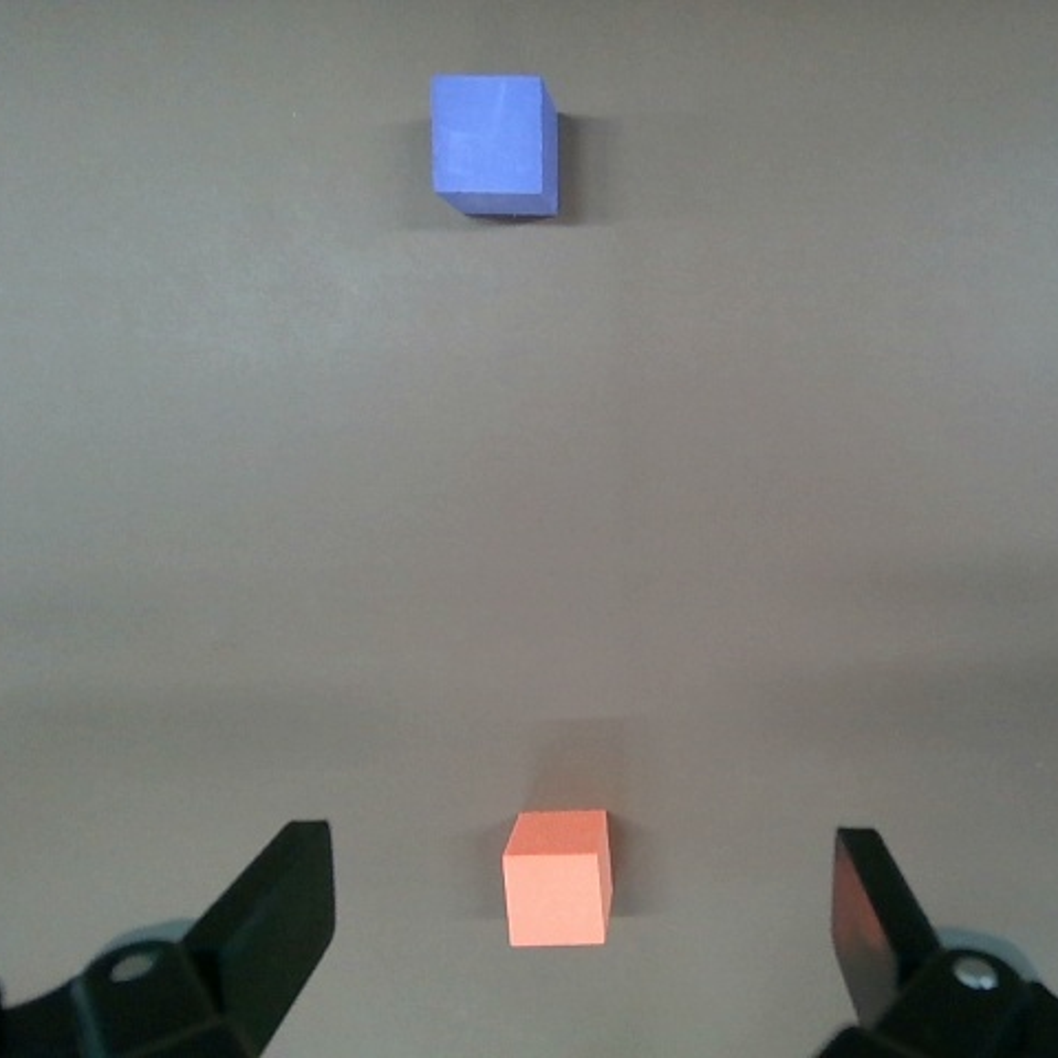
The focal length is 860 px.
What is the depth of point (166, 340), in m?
0.54
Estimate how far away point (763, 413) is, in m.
0.53
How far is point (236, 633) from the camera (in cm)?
56.7
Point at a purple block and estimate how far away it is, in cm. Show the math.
Location: (488, 146)
Edges: (494, 76), (494, 217)
Size in pixels = 217 - 76 = 141 px
Real size ~ 7.4 cm
Distance = focal length * real size / size in pixels = 860 * 7.4 / 141 = 45.1 cm
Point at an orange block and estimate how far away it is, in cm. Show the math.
Location: (556, 876)
Edges: (556, 812), (556, 946)
Size in pixels = 946 - 812 = 134 px
Real size ~ 8.3 cm
Distance = focal length * real size / size in pixels = 860 * 8.3 / 134 = 53.3 cm
